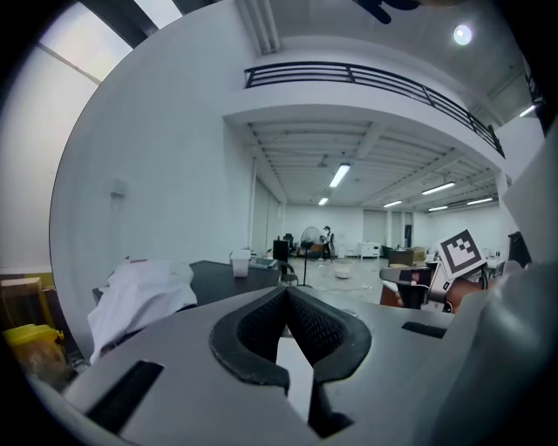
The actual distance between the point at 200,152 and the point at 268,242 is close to 362.5 cm.
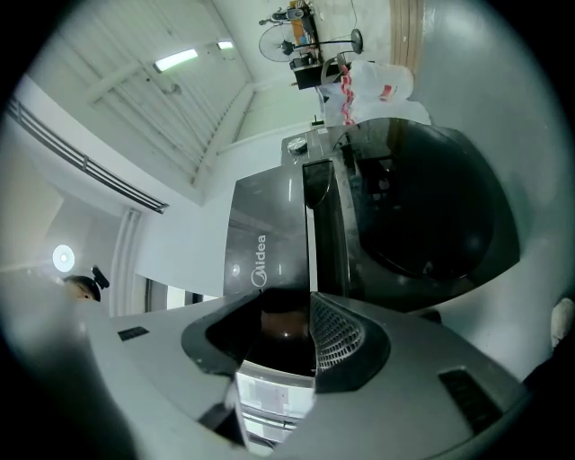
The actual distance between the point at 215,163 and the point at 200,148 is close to 45.5 cm.
